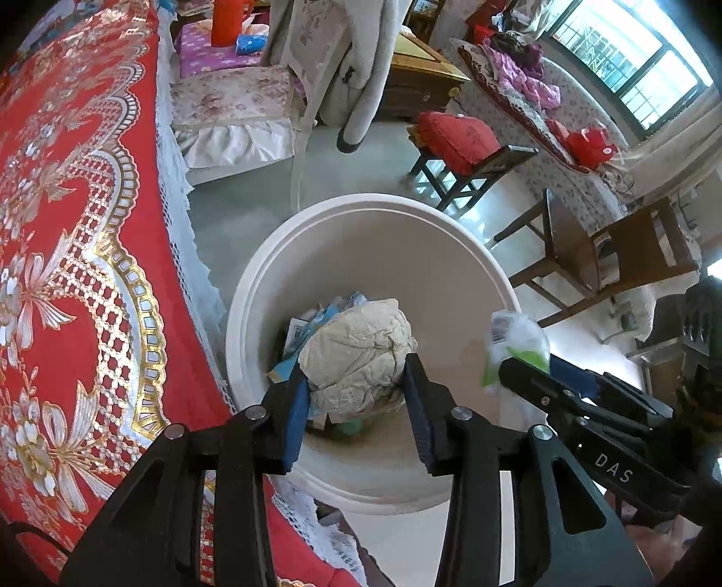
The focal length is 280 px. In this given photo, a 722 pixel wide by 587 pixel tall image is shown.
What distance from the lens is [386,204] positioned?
0.235m

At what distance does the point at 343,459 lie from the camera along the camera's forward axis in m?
0.258

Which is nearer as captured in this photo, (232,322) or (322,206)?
(232,322)

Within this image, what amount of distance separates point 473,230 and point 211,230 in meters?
1.171

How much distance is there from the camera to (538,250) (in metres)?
1.419

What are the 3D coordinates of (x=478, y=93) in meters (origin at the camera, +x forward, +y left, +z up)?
(1.574, -0.926, 1.548)

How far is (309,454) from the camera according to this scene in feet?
0.726

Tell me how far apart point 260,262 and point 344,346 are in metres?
0.111

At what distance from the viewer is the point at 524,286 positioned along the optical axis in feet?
4.095

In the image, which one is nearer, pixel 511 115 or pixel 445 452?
pixel 445 452

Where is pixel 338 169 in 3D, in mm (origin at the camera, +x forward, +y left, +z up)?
(1135, 85, 554)

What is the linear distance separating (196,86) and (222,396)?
0.827 metres

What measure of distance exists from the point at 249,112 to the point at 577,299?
6.370 feet

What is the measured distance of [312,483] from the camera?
14.7 cm

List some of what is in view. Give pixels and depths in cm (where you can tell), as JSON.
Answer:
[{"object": "round white trash bin", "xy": [343, 212], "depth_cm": 22.5}, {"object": "crumpled beige paper ball", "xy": [356, 351], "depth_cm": 9.9}, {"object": "wooden chair", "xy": [622, 253]}]

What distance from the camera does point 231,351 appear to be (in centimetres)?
15.7

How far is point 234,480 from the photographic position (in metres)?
0.050
